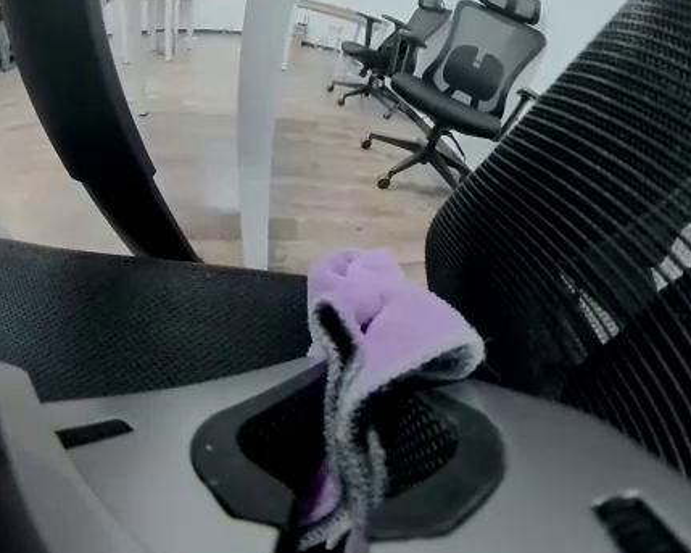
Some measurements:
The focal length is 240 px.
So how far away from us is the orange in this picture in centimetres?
I can't spot any orange.
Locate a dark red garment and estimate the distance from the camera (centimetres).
I don't see any dark red garment in this image.
